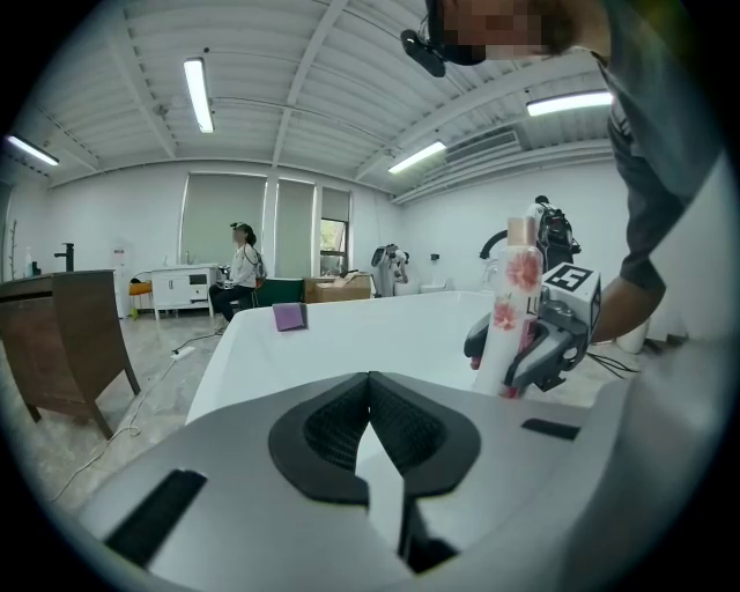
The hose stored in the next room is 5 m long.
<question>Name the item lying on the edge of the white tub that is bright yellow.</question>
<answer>It's purple, not yellow; a folded cloth or sponge.</answer>
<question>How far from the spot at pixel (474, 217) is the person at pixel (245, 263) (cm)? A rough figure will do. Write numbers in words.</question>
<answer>Three hundred seventy-six centimetres</answer>
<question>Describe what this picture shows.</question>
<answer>A fisheye view over a gripper shows a white tub in a bright room, with another gripper holding a floral bottle and people in the background.</answer>
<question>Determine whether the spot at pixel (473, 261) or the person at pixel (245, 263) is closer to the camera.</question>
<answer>The person at pixel (245, 263)</answer>
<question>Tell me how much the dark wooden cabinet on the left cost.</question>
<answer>The photo can't show what the cabinet cost.</answer>
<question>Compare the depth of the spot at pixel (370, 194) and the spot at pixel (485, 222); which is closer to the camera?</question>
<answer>The spot at pixel (485, 222)</answer>
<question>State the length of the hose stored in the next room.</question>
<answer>The hose is 5 m long.</answer>
